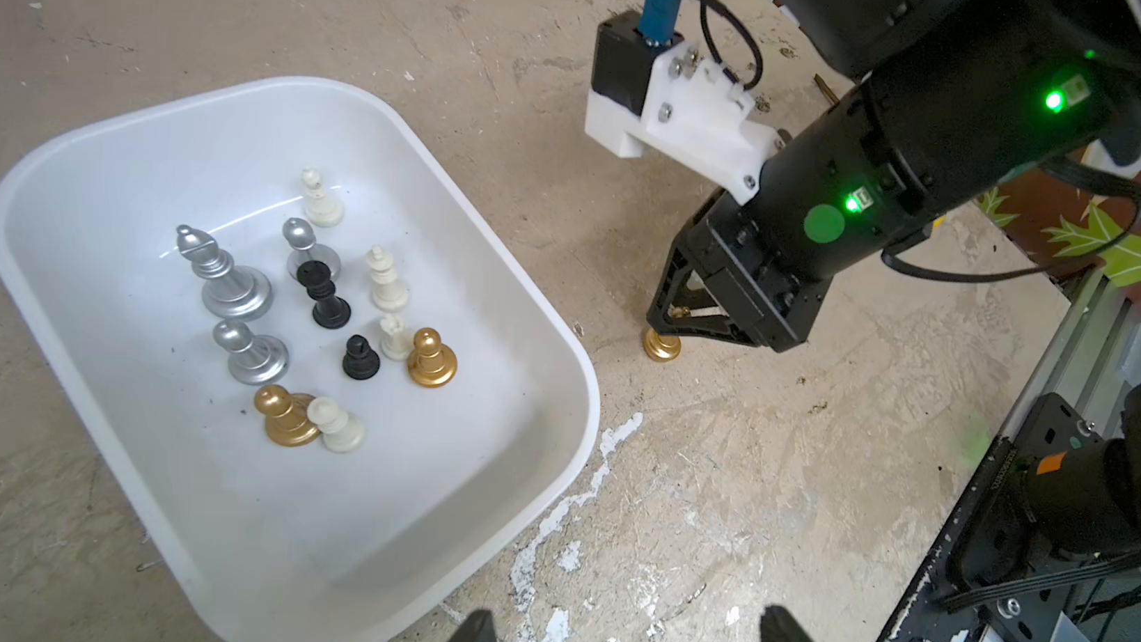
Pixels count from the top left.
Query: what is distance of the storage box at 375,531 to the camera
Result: 22.9 centimeters
